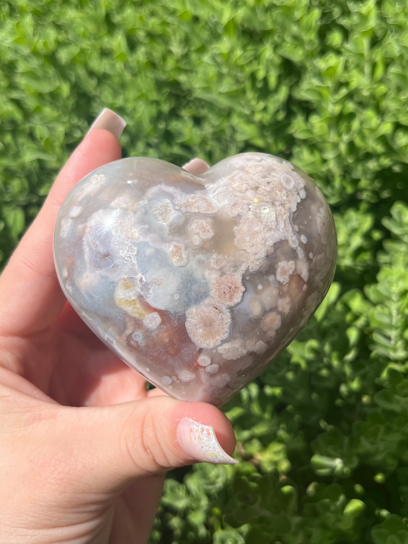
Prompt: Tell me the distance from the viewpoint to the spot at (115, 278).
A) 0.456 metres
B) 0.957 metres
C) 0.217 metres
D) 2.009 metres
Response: C

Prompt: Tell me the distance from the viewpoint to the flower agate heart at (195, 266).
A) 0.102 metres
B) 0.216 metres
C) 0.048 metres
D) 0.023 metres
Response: B

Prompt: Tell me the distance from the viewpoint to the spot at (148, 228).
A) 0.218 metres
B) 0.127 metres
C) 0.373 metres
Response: A

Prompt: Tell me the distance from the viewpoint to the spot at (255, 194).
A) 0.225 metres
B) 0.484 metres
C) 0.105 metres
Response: A

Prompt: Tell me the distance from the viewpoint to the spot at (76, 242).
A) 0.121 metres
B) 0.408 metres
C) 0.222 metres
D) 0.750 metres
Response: C

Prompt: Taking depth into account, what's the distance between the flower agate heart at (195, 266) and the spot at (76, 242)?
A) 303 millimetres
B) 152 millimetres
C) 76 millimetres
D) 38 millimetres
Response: D

